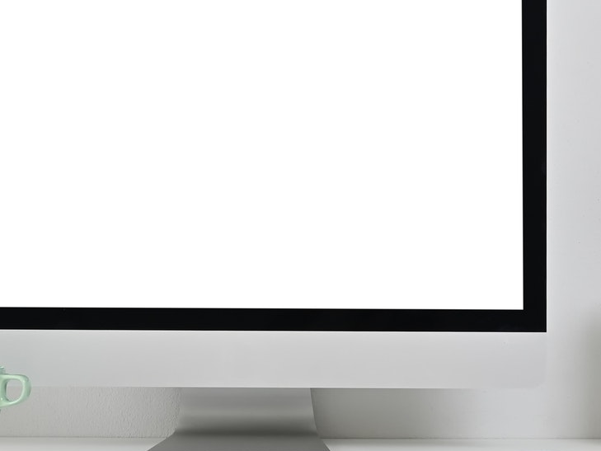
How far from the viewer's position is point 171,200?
1.45 meters

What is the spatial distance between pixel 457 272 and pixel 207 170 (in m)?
0.31

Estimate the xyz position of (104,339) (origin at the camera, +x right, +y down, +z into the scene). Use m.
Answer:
(-0.22, 0.13, 1.45)

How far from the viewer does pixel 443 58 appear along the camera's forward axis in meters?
1.40

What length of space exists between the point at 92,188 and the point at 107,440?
379 millimetres

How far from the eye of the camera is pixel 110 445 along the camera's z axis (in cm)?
161

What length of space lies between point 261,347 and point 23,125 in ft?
1.22

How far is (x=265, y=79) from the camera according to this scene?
1.43 metres

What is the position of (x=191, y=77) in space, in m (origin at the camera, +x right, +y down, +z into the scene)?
(-0.12, -0.17, 1.44)

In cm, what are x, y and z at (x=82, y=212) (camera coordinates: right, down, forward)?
(-25, -2, 146)

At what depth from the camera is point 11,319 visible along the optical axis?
58.0 inches

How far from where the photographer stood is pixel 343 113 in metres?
1.42

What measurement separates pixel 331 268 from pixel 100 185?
278mm

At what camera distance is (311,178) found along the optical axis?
1.42 metres

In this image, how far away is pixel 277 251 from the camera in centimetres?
143

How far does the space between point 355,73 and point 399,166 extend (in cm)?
12

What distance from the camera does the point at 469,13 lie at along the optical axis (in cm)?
139

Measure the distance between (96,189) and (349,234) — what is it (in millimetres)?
291
